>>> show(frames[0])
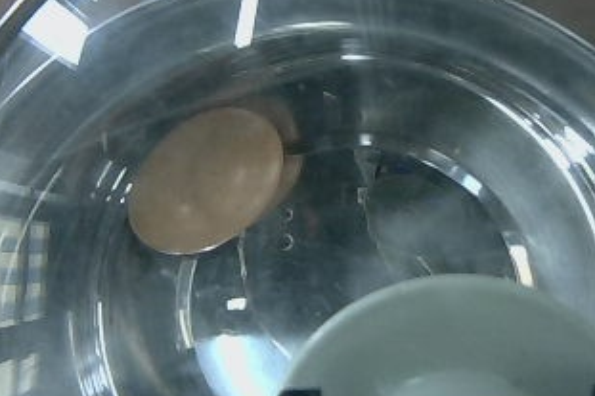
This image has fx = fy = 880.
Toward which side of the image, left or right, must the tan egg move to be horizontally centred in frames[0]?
right
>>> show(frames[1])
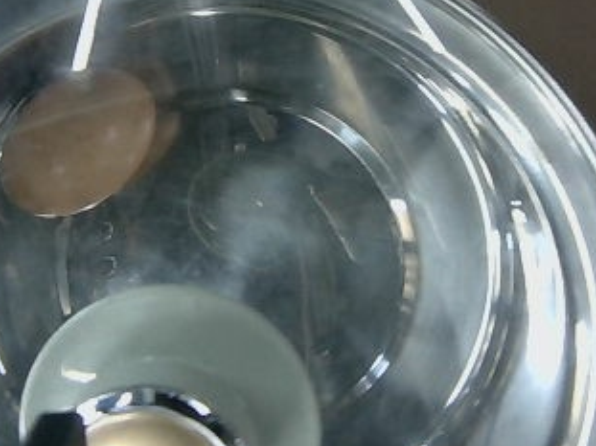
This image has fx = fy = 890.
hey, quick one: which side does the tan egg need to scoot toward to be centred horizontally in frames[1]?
right
